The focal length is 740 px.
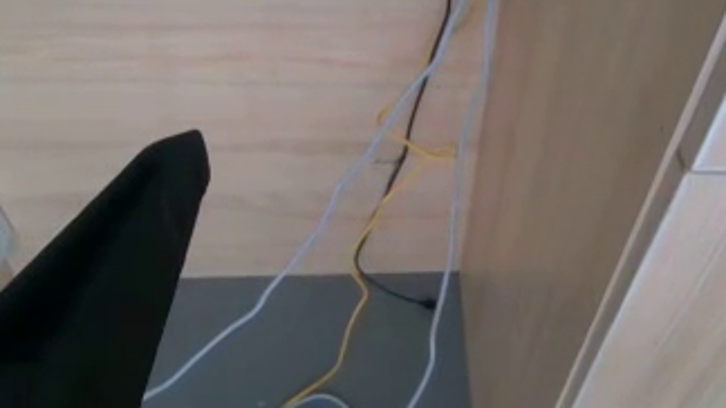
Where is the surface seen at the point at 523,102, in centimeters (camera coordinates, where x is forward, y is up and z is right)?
(72.2, 10.1, 15.9)

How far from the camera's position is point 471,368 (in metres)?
1.11

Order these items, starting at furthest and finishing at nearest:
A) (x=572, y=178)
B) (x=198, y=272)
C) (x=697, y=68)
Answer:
1. (x=198, y=272)
2. (x=572, y=178)
3. (x=697, y=68)

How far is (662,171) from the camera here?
38.9 cm

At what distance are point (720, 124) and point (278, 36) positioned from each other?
637 millimetres

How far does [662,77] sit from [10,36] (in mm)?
801

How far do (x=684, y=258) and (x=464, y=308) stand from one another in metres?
0.75

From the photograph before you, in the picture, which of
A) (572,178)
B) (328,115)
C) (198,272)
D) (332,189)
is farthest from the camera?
(198,272)

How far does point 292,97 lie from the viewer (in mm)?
970

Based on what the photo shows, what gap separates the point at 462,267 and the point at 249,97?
44.5 cm

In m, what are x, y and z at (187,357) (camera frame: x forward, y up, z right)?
(1.180, -0.238, -0.269)

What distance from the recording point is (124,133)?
1.03 m

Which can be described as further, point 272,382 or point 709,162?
point 272,382

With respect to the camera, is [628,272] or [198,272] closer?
[628,272]

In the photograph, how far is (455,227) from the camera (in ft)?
3.80

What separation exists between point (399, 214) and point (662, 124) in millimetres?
765

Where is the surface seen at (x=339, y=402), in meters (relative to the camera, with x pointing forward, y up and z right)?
(1.127, -0.299, -0.034)

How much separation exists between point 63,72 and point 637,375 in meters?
0.77

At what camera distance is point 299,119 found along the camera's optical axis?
1.00m

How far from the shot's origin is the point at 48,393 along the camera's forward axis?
8.4 cm

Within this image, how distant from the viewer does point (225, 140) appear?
1037mm

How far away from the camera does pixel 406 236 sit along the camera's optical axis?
1.18 meters

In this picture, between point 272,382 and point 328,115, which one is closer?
point 328,115
